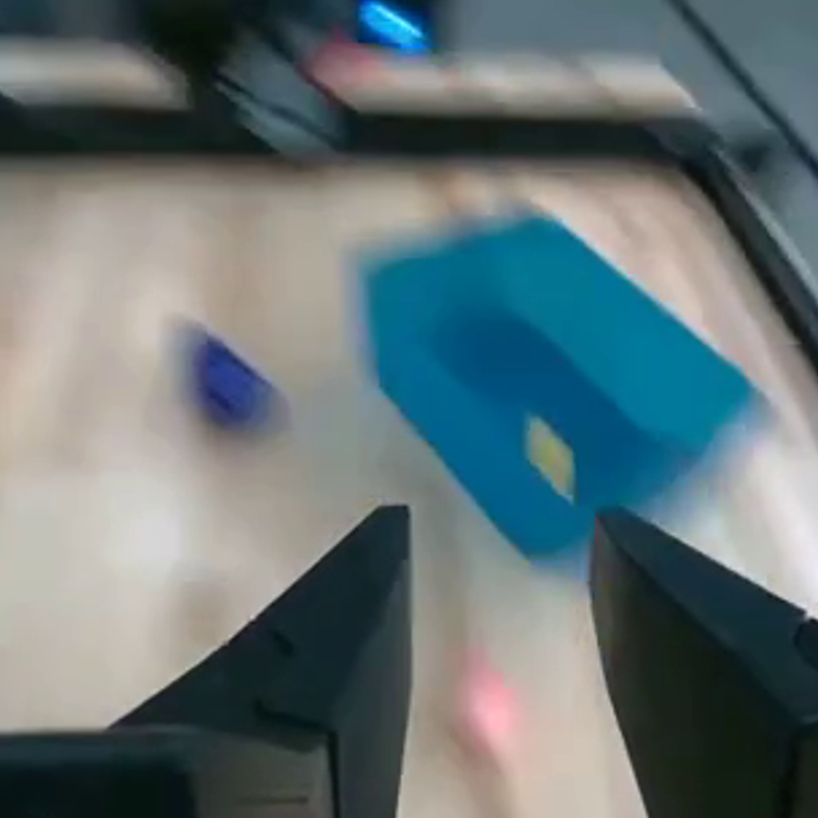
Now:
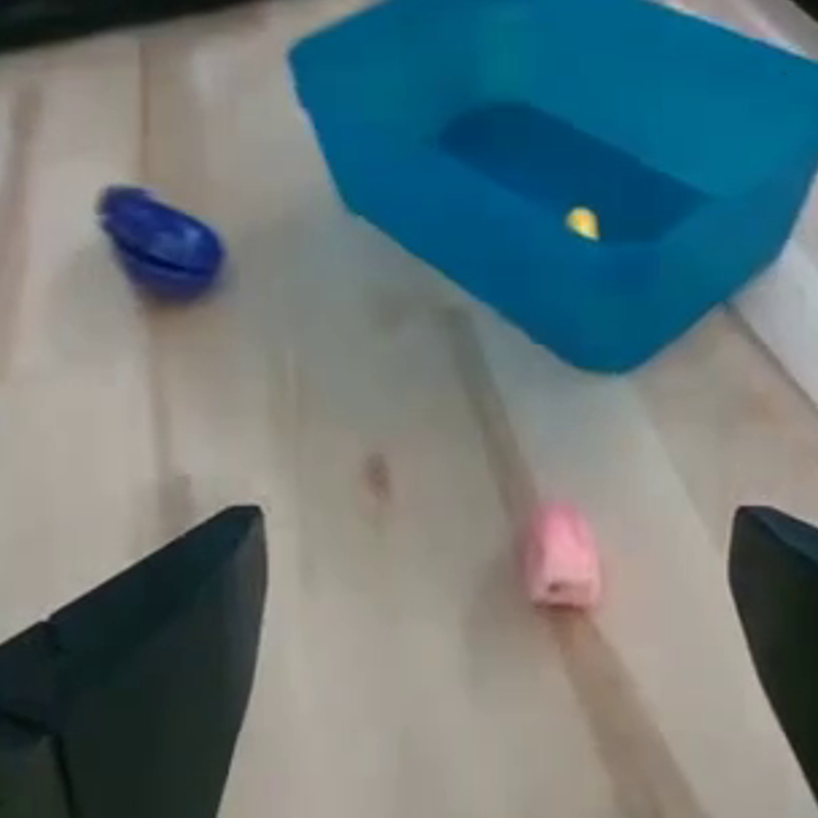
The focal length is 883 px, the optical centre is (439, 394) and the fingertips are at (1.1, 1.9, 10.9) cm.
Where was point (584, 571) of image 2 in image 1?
[499, 725]
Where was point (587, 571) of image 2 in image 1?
[499, 726]
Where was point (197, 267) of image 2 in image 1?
[249, 411]
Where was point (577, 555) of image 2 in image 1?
[495, 710]
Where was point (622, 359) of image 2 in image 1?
[549, 545]
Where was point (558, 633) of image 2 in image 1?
[468, 774]
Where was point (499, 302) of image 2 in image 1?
[474, 489]
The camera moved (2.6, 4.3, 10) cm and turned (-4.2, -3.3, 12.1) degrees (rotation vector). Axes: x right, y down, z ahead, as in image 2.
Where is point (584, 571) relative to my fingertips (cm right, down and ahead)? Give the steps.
Match in image 1: (499, 725)
Lens distortion: small
Without the rotation = (499, 725) rotated by (4.2, 3.3, -12.1) degrees = (608, 631)
Disparity in y = 631 - 571 = 60 px
Pixels from centre = 631 - 394 = 237 px
Depth = (focal length * move down - pixels from centre * move ahead) / disparity = (883 * 4.3 - 237 * 10) / 60 = (3796.9 - 2370) / 60 = 1426.9 / 60 = 23.8 cm
Right of the camera = (x - centre x) * depth / focal length = (584 - 439) * 23.8 / 883 = 3.9 cm
Down from the camera = (y - centre y) * depth / focal length = (571 - 394) * 23.8 / 883 = 4.8 cm
From the fingertips = (right, down, depth) - fingertips = (3.9, 4.8, 23.8) - (1.1, 1.9, 10.9) = (2.8, 2.9, 12.9) cm
Would closing now pinch that exact spot? no
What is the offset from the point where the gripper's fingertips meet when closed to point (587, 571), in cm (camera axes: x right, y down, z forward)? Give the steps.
Match in image 1: (499, 726)
Lens distortion: small
Without the rotation = (499, 726) rotated by (4.2, 3.3, -12.1) degrees = (609, 632)
Disparity in y = 632 - 571 = 61 px
Pixels from centre = 632 - 394 = 238 px
Depth = (focal length * move down - pixels from centre * move ahead) / disparity = (883 * 4.3 - 238 * 10) / 61 = (3796.9 - 2380) / 61 = 1416.9 / 61 = 23.2 cm
Right of the camera = (x - centre x) * depth / focal length = (587 - 439) * 23.2 / 883 = 3.9 cm
Down from the camera = (y - centre y) * depth / focal length = (571 - 394) * 23.2 / 883 = 4.7 cm
From the fingertips = (right, down, depth) - fingertips = (3.9, 4.7, 23.2) - (1.1, 1.9, 10.9) = (2.8, 2.8, 12.3) cm
Would closing now pinch that exact spot? no
